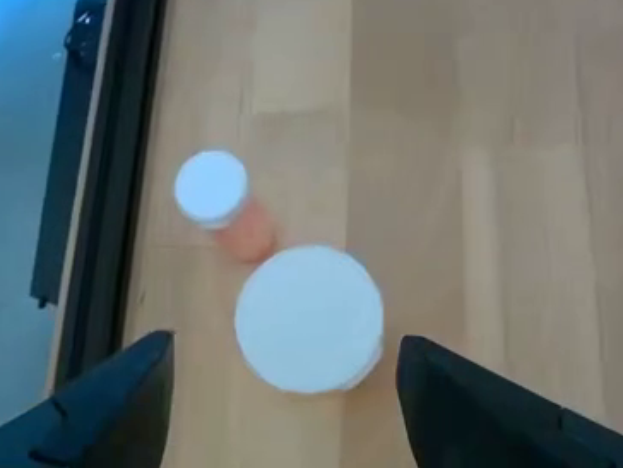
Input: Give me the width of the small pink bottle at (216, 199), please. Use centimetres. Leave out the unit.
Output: 2.0
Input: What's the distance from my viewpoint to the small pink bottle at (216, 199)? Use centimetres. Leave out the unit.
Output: 18.9
